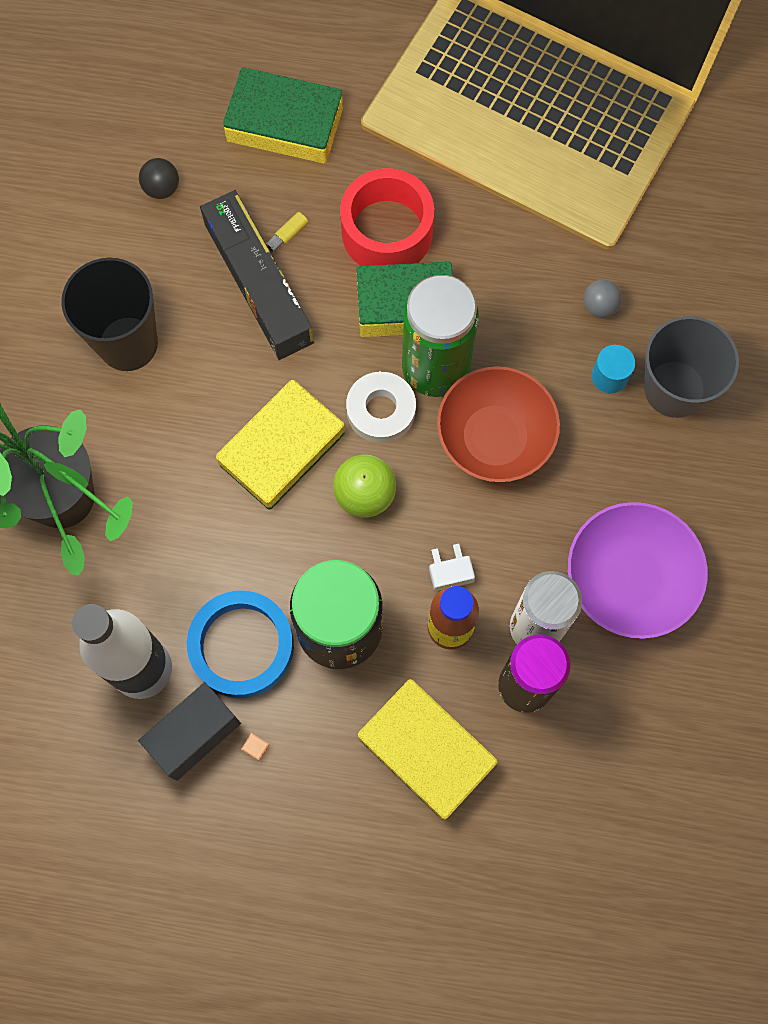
<question>What's the distance to the jar near (x=337, y=614) from the camera position? [m] A rough figure will do.</question>
<answer>Around 1.2 m.</answer>
<question>Estimate the distance that separates the can near (x=534, y=673) and the jar near (x=337, y=614). [m] A rough figure will do.</question>
<answer>Around 0.2 m.</answer>
<question>The box near (x=257, y=275) is less than 3 m from camera, true? Write 1 for yes and 0 for no.</question>
<answer>1</answer>
<question>What distance separates the bowl near (x=638, y=570) from the camera? [m] A rough figure will do.</question>
<answer>Around 1.3 m.</answer>
